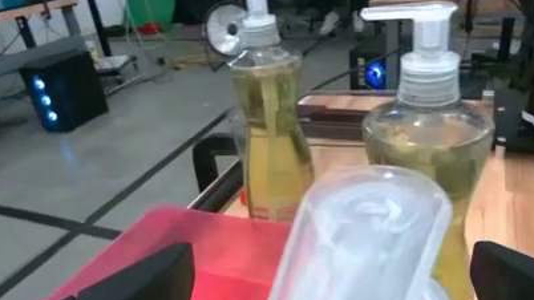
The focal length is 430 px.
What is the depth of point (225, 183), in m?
0.541
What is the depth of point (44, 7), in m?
3.131
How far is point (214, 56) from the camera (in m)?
4.159
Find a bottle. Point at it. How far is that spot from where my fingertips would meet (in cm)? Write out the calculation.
Where the fingertips would meet: pixel (336, 265), depth: about 11.0 cm
Bottle: pixel (265, 67), depth: about 34.0 cm
Forward = object depth - fingertip depth = 34.0 - 11.0 = 23.0 cm
Right of the fingertips: about -3.5 cm
Down from the fingertips: about -11.6 cm
Distance = sqrt(forward^2 + right^2 + down^2) = sqrt(23.0^2 + (-3.5)^2 + (-11.6)^2) = 26.0 cm
